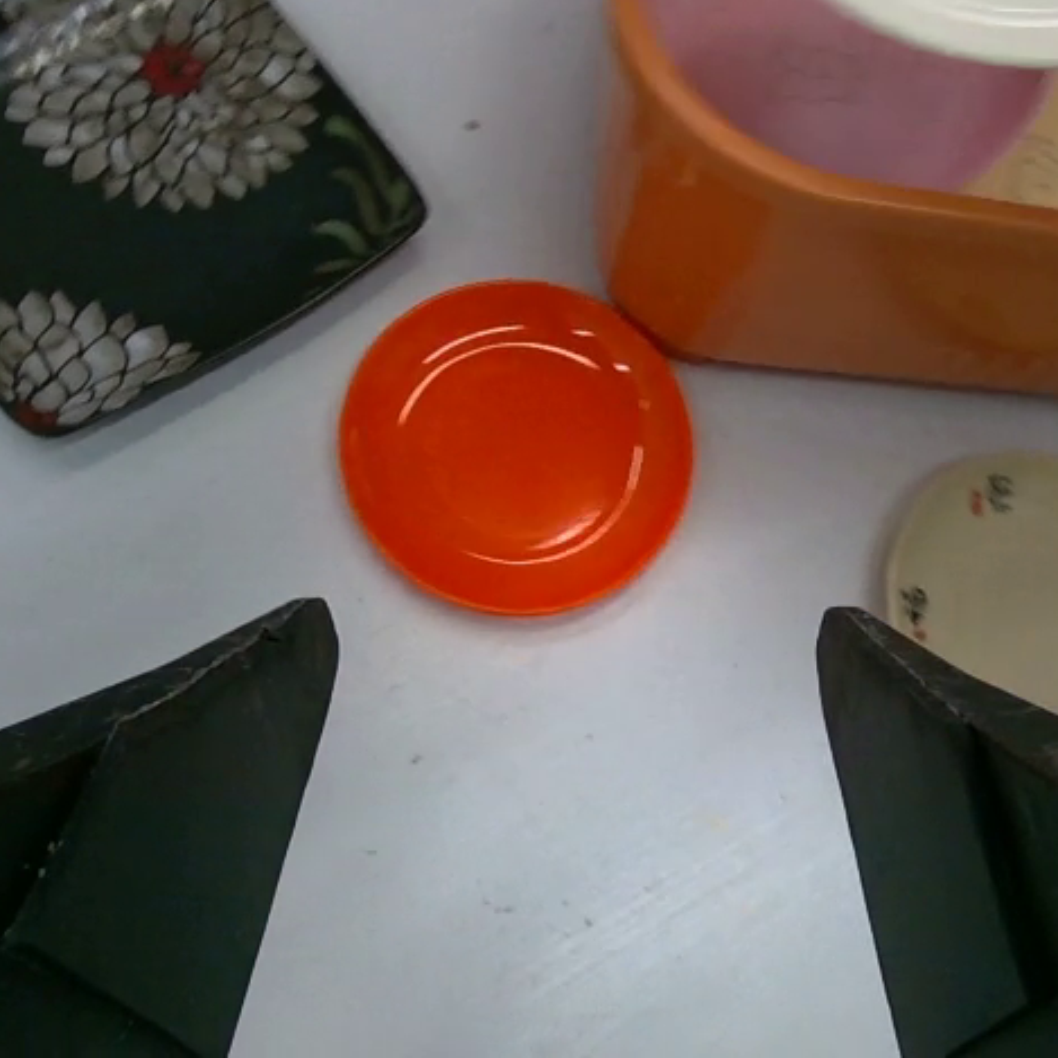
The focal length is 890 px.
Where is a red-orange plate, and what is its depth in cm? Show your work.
Pixel: (517, 425)
Edges: (341, 448), (691, 448)
Size in the image = 691 - 341 = 350 px
Physical size: about 14.9 cm
Distance = focal length * physical size / size in the image = 890 * 14.9 / 350 = 37.9 cm
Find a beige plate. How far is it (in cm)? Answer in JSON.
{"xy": [1029, 574], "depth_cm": 41.6}
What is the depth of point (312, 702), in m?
0.143
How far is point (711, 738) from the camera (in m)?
0.374
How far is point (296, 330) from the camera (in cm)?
38.9
